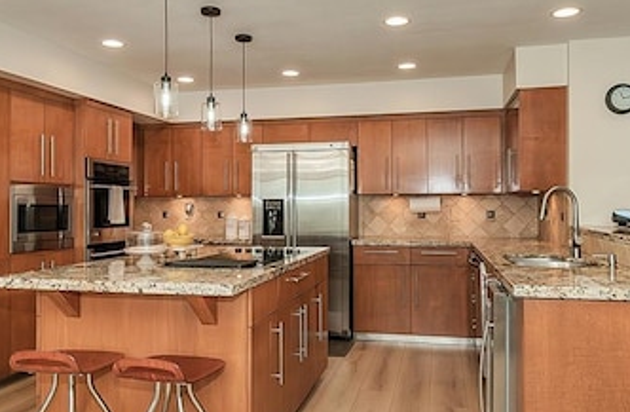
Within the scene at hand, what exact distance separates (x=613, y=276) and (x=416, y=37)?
228cm

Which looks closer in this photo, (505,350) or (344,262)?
(505,350)

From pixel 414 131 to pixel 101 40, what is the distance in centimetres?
286

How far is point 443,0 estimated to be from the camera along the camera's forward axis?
3.41 metres

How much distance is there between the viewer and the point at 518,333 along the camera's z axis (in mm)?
2309

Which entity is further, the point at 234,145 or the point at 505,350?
the point at 234,145

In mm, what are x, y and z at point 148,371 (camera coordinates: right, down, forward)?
(-633, 633, 2156)

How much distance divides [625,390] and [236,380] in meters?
1.57

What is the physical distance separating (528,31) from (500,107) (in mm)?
1314

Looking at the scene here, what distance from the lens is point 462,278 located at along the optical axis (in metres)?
5.13

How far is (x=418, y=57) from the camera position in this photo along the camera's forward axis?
4703 millimetres

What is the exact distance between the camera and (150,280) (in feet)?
7.76

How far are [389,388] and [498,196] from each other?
2513 mm

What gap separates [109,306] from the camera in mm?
2665

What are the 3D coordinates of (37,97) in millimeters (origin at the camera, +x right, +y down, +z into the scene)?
(-2080, -805, 4290)

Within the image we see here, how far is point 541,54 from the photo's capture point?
4.34 meters

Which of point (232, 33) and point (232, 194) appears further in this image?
point (232, 194)

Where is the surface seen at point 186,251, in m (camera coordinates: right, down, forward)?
(-0.97, 0.35, 4.33)

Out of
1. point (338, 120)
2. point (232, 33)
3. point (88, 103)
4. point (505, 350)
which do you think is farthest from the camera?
point (338, 120)

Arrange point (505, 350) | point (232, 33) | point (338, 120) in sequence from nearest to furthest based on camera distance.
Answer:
point (505, 350), point (232, 33), point (338, 120)

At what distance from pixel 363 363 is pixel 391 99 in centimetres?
252

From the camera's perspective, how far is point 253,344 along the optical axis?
8.34ft

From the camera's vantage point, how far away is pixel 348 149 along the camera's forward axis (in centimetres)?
539
